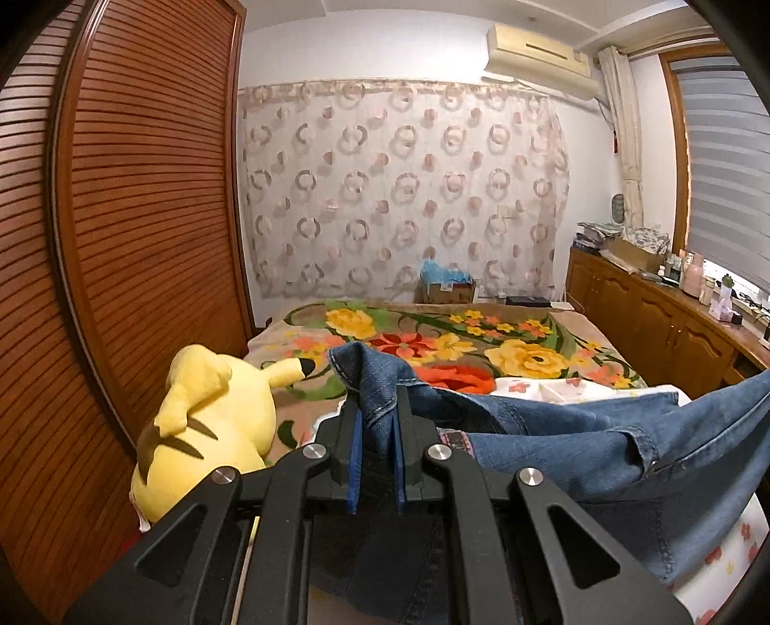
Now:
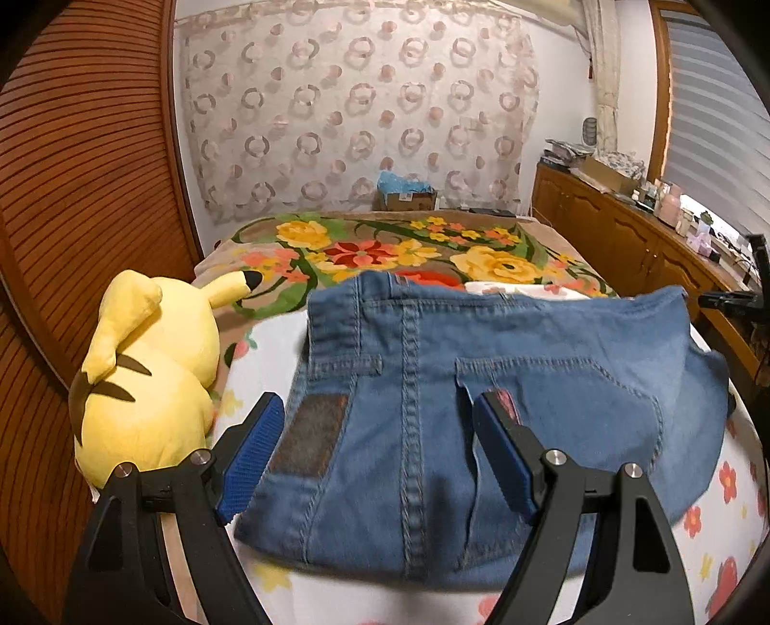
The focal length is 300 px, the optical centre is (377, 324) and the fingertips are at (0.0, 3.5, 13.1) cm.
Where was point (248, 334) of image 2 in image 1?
[300, 414]
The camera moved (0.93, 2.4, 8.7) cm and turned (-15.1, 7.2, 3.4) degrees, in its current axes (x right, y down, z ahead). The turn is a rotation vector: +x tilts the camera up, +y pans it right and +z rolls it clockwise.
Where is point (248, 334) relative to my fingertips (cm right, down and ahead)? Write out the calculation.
In image 1: (300, 414)
Lens distortion: too large to triangulate
Estimated depth ≈ 26.9 cm
Right of the camera ≈ -12.4 cm
Down from the camera ≈ 1.0 cm
Offset = (right, down, depth) - fingertips = (-12.4, 1.0, 26.9) - (0.0, 3.5, 13.1) = (-12.4, -2.5, 13.8) cm
Between the fingers? no
